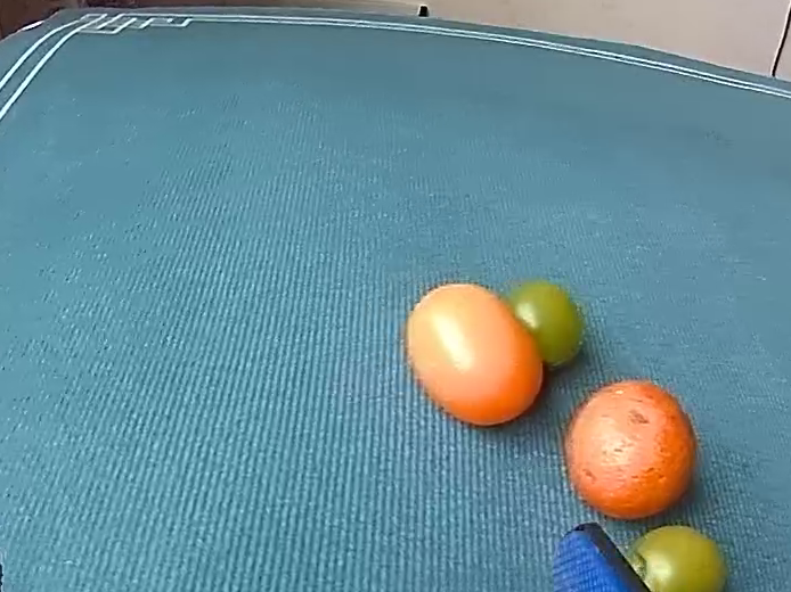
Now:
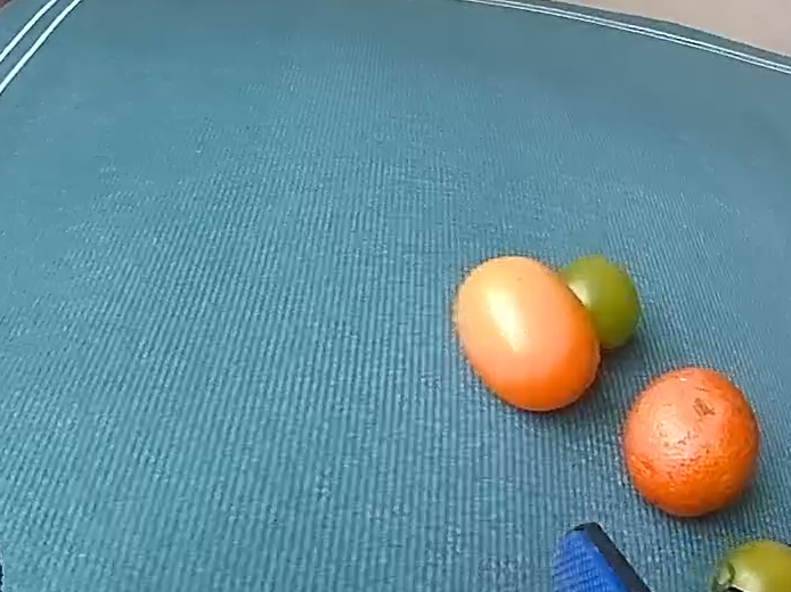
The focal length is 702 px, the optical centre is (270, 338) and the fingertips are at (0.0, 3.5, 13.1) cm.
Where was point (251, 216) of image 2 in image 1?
[221, 252]
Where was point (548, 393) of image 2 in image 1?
[494, 408]
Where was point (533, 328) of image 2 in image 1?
[479, 349]
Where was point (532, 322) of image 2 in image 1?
[478, 344]
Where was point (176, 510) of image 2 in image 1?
[152, 520]
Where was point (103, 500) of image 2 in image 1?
[87, 512]
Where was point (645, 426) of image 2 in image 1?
[584, 436]
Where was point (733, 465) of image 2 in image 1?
[669, 469]
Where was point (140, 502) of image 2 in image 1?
[121, 514]
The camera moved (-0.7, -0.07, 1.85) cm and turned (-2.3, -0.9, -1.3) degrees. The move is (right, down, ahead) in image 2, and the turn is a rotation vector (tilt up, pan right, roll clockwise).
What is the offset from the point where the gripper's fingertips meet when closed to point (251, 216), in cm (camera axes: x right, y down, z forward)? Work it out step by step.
Same point in image 1: (221, 252)
Lens distortion: small
With the camera's turn undone = (221, 252) rotated by (2.3, 0.9, 1.3) degrees = (234, 222)
Parallax in x = 234 − 251 = -17 px
Pixels from centre = 234 − 270 = -36 px
Depth = (focal length × move right − pixels from centre × move ahead) ÷ parallax = (702 × (-0.7) − (-36) × 1.85) ÷ (-17) = (-491.4 − (-66.6)) ÷ (-17) = -424.8 ÷ (-17) = 25.0 cm
Right of the camera = (x − centre x) × depth ÷ focal length = (251 − 270) × 25.0 ÷ 702 = -0.7 cm
Down from the camera = (y − centre y) × depth ÷ focal length = (216 − 338) × 25.0 ÷ 702 = -4.3 cm
From the fingertips = (right, down, depth) − fingertips = (-0.7, -4.3, 25.0) − (0.0, 3.5, 13.1) = (-0.7, -7.8, 11.9) cm
Would the fingertips close on that exact spot? no
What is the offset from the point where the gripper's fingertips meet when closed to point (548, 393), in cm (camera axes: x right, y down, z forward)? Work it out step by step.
Same point in image 1: (494, 408)
Lens distortion: too large to triangulate
Estimated depth ≈ 17.3 cm
Right of the camera ≈ 7.3 cm
Down from the camera ≈ 1.4 cm
From the fingertips = (right, down, depth) − fingertips = (7.3, 1.4, 17.3) − (0.0, 3.5, 13.1) = (7.3, -2.1, 4.2) cm
Would the fingertips close on that exact spot? no
